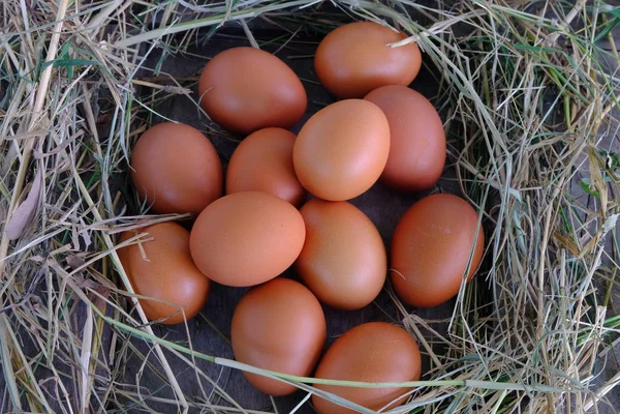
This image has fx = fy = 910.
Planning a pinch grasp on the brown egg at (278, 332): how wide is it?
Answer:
4 centimeters
